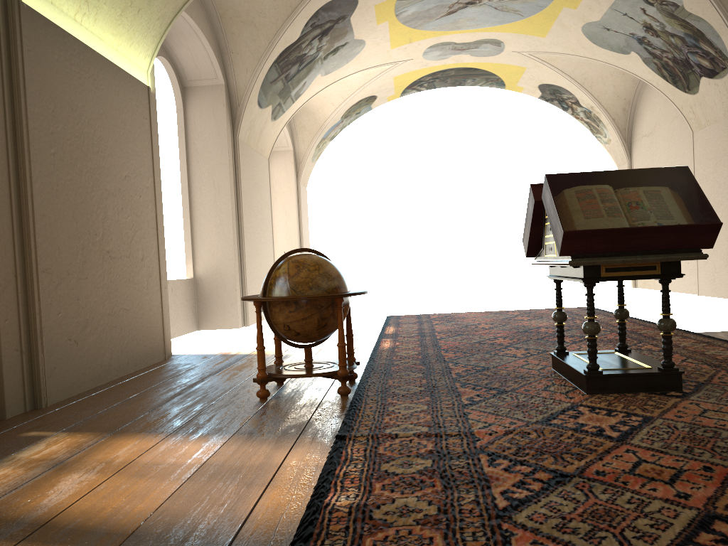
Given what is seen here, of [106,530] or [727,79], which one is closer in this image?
[106,530]

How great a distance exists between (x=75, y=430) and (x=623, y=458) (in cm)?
418

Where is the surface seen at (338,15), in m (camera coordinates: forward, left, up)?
(13.98, 0.56, 5.98)

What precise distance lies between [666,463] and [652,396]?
1.82 metres

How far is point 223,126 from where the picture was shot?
13467mm

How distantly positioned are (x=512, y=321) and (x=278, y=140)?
473 inches

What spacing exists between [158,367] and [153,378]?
0.97 metres

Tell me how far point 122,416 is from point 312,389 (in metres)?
1.81

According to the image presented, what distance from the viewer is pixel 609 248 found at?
17.1 feet

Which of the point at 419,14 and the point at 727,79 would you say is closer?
the point at 727,79

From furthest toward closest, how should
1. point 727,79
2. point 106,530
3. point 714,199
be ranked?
point 714,199, point 727,79, point 106,530

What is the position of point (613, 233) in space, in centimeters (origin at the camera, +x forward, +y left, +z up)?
(511, -202, 42)

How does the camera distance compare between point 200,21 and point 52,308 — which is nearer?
point 52,308

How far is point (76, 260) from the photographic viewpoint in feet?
22.8

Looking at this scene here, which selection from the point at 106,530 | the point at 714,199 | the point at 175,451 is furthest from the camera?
the point at 714,199

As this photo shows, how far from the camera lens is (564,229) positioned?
5136mm

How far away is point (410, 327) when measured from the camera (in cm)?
1178

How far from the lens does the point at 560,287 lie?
6597 millimetres

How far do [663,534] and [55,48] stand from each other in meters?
7.06

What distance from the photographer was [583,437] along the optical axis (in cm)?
416

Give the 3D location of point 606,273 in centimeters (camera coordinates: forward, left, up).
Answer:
(536, -206, 10)

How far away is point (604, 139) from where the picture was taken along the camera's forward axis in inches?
862

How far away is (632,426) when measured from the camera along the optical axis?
14.3 feet
